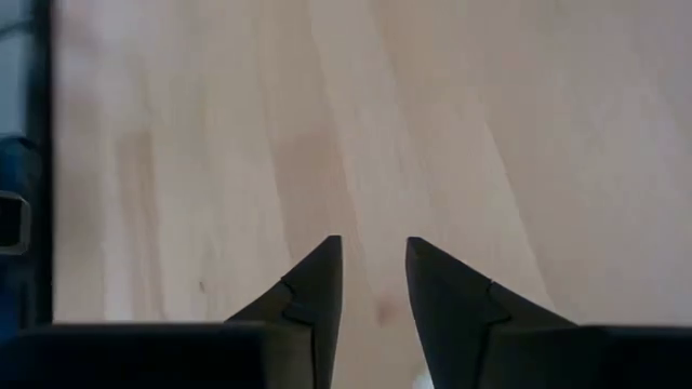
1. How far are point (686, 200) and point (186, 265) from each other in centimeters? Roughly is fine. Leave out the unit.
30
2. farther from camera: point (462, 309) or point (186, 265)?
point (186, 265)
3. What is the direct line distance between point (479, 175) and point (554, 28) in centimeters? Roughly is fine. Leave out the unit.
11
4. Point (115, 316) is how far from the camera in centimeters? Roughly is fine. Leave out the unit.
24
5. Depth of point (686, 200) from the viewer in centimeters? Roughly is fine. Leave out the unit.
18
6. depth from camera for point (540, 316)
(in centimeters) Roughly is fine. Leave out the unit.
6
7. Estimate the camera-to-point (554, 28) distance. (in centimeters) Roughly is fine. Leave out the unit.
22
